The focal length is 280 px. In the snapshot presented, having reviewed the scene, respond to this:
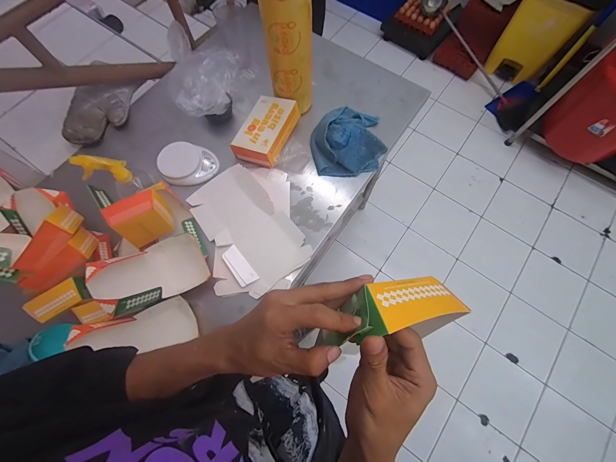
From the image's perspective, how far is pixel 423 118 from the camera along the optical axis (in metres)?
1.780

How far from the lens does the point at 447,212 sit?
61.47 inches

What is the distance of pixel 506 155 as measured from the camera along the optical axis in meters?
1.666

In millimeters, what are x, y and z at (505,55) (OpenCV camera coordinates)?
(1243, -1107, 1751)

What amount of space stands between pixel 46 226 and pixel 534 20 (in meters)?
2.358

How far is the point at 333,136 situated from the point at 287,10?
277 mm

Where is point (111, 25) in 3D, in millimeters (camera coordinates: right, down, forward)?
(-1026, -1074, 1449)

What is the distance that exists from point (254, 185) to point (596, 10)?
1943mm

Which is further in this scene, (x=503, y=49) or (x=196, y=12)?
(x=196, y=12)

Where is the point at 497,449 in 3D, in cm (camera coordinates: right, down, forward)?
(80.1, 92.7, 117.6)

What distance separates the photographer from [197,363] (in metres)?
0.270

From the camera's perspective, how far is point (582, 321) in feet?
4.692

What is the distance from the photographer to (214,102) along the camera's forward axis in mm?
698

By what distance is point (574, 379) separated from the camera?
4.434 feet

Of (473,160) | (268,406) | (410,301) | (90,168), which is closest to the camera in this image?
(410,301)

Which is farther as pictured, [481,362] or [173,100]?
[481,362]

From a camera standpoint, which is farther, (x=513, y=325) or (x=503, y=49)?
(x=503, y=49)

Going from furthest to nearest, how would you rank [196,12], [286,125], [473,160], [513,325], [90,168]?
1. [196,12]
2. [473,160]
3. [513,325]
4. [286,125]
5. [90,168]

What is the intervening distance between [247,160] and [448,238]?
121.5cm

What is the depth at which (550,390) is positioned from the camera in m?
1.253

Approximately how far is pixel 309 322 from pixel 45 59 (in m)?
0.891

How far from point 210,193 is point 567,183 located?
6.428ft

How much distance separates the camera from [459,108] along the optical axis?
1809mm
